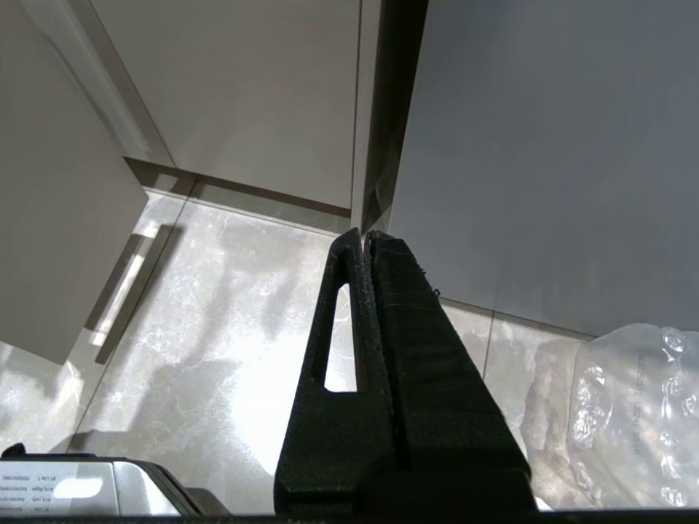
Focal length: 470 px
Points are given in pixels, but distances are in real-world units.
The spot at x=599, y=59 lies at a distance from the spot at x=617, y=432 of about 0.616 m.
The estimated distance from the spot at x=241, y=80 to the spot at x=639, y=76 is 0.463 m.
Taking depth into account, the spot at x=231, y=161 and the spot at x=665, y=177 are 0.645 m apart.
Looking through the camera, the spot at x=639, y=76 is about 0.352 m away.
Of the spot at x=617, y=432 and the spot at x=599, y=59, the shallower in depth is the spot at x=599, y=59.
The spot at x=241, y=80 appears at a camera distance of 0.624 m.
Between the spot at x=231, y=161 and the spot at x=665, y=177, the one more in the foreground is the spot at x=665, y=177.
